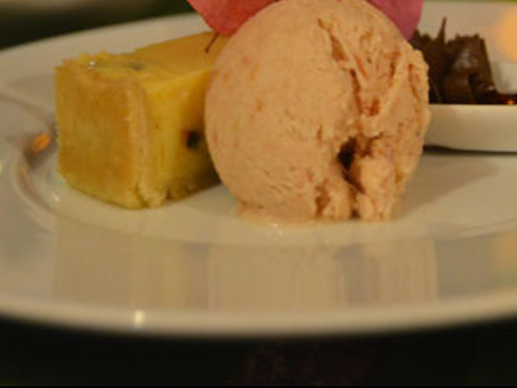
To grasp the yellow cake square near [137, 122], the gripper must open about 0.05 m.
The yellow cake square near [137, 122] is at a depth of 0.43 m.
